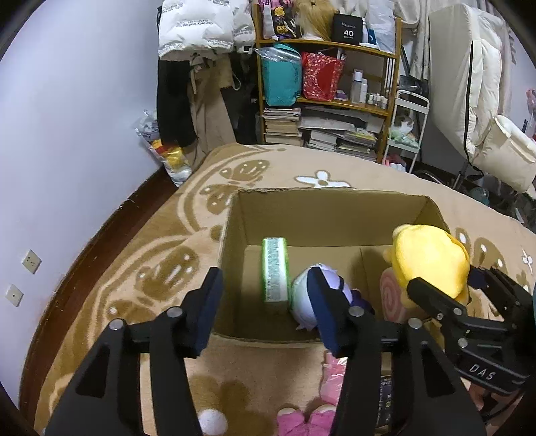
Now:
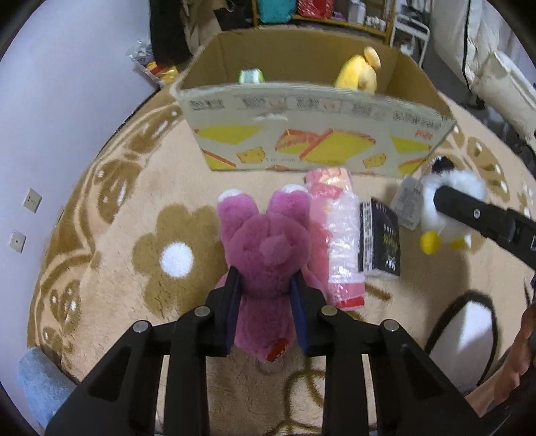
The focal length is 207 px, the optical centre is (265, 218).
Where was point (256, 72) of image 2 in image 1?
[281, 245]
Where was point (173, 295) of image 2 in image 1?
out of view
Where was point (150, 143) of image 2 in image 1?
[164, 289]
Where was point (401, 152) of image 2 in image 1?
hidden
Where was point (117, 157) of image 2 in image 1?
[129, 298]
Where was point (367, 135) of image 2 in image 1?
hidden
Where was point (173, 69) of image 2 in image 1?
[178, 150]
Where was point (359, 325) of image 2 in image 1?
on the gripper
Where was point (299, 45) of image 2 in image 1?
[328, 208]
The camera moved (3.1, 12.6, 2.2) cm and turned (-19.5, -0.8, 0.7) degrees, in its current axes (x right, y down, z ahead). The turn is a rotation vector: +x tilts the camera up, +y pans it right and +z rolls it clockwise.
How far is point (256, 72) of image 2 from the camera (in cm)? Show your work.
Same point in image 1: (281, 245)
Lens distortion: too large to triangulate
Depth ≈ 20.1 cm
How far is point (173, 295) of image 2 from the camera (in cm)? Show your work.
Same point in image 1: out of view, so can't triangulate
Depth ≈ 16.6 cm
